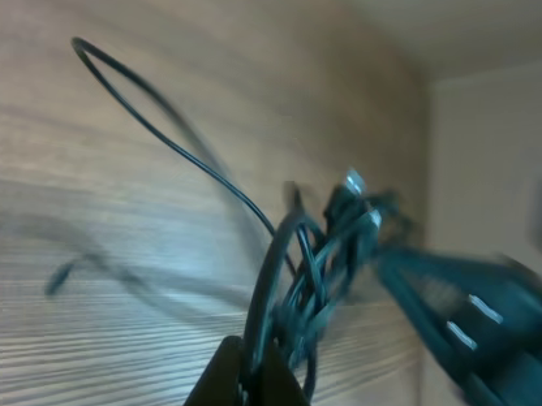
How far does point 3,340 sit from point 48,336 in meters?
0.04

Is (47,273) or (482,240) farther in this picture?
(482,240)

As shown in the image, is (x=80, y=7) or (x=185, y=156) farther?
(x=185, y=156)

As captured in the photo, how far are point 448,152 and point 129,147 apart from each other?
0.79 meters

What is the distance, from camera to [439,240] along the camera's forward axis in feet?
3.14

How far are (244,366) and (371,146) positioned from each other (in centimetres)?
73.5

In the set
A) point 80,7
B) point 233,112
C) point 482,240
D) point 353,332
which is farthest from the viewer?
point 482,240

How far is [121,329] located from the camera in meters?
0.39

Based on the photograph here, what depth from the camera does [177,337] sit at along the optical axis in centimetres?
44.2

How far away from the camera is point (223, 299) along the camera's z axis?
0.49 metres

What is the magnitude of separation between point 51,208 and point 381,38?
685mm

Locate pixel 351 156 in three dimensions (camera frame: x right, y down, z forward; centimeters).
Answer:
(13.4, -7.8, 71.8)

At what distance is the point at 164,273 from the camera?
432 mm

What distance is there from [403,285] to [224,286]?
27.3 centimetres

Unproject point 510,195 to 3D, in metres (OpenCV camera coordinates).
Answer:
(0.490, -0.015, 0.883)

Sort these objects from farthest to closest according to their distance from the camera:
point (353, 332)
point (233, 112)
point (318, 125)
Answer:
point (353, 332)
point (318, 125)
point (233, 112)

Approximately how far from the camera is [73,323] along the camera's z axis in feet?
1.18

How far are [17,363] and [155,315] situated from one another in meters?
0.13

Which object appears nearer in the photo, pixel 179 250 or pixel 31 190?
pixel 31 190

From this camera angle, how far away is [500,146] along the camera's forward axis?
905 mm

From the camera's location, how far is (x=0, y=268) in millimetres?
317

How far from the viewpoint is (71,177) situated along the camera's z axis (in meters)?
0.36

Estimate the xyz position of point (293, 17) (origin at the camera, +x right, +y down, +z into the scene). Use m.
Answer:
(0.032, -0.265, 0.606)
